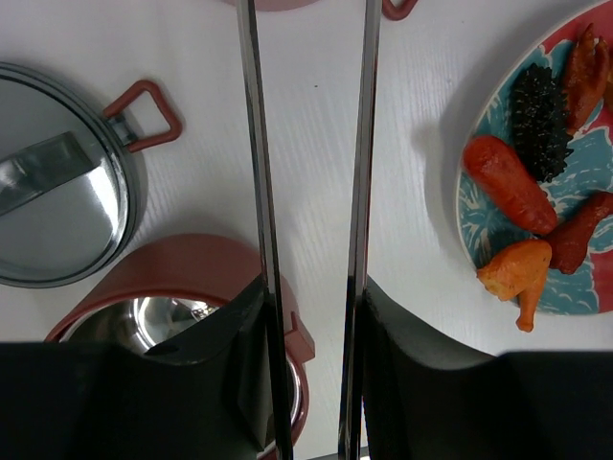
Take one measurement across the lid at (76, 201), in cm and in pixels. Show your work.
Actual size ≈ 12.3 cm
Edges: (76, 96), (76, 280)
Size in pixels = 280 - 96 = 184 px
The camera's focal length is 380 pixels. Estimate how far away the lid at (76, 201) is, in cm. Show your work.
Depth = focal length × actual size / size in pixels = 380 × 12.3 / 184 = 25.4 cm
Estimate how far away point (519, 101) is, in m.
0.218
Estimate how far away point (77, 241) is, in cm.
24.9
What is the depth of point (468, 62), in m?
0.235
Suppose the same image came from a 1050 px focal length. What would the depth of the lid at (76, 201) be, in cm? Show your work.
Depth = focal length × actual size / size in pixels = 1050 × 12.3 / 184 = 70.2 cm
